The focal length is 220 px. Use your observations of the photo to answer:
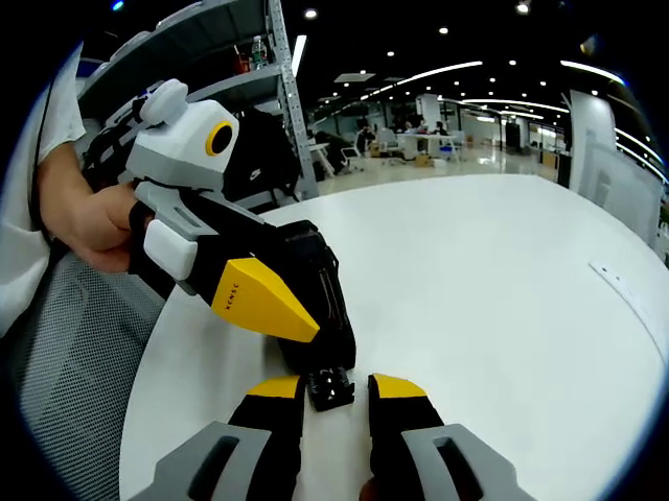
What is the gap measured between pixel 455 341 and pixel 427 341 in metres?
0.023

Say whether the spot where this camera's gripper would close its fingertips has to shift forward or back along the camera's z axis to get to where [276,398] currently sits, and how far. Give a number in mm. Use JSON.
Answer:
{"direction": "back", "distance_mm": 46}

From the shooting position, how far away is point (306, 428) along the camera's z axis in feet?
0.363

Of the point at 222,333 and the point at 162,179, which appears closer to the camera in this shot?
the point at 162,179

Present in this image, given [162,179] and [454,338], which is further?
[454,338]

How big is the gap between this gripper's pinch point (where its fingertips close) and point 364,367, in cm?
2.8

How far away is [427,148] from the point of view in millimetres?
3915

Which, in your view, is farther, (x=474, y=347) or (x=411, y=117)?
(x=411, y=117)

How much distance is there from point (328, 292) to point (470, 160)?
16.690ft

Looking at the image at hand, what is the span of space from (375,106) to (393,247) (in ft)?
19.358

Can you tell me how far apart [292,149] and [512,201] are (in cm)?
88.8

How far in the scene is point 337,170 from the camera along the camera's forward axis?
4118 millimetres

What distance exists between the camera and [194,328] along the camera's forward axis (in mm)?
205

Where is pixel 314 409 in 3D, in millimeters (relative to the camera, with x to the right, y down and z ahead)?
(-15, 95, 122)

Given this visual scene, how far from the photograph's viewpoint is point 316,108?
4.498 metres

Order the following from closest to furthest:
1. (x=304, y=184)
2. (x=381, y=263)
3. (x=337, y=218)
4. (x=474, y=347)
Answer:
(x=474, y=347) < (x=381, y=263) < (x=337, y=218) < (x=304, y=184)

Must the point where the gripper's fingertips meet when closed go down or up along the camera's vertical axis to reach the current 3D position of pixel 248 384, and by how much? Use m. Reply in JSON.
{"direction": "down", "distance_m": 0.031}

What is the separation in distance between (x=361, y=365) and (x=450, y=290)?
11.0 cm

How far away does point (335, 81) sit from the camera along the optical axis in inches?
163.05

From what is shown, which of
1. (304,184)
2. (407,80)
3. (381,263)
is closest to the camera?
(381,263)

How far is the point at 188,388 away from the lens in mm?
138

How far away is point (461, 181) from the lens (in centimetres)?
49.5

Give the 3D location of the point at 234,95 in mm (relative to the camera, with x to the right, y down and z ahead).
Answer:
(-493, -816, 750)

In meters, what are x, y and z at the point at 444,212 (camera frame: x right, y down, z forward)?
(0.185, -0.090, 0.343)

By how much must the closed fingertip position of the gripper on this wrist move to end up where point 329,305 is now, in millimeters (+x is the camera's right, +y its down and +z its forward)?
(-8, -38, 4)

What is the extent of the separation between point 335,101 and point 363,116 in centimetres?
81.5

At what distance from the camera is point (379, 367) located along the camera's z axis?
0.143 meters
